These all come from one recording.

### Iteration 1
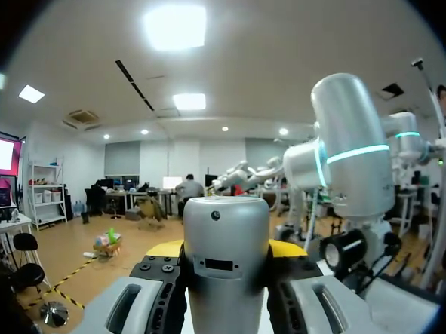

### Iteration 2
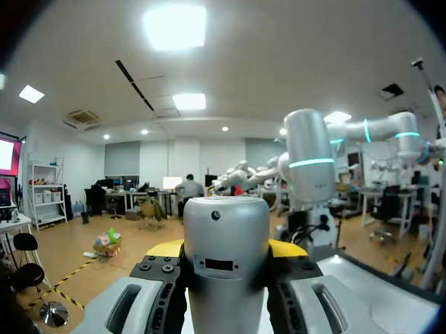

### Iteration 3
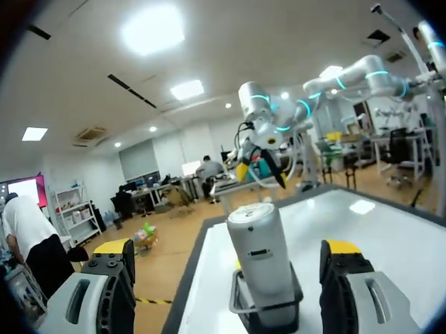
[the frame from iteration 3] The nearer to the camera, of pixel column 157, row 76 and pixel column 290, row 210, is pixel column 290, row 210.
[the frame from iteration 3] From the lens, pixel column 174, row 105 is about 356 cm away.
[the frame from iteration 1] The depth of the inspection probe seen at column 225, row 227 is 7 cm.
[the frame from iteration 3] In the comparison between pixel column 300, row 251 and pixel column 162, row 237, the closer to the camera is pixel column 300, row 251.
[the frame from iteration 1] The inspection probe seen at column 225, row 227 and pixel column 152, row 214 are 352 cm apart.
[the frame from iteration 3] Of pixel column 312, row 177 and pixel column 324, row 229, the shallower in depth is pixel column 324, row 229.
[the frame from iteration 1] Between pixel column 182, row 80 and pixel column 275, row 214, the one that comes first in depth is pixel column 182, row 80.
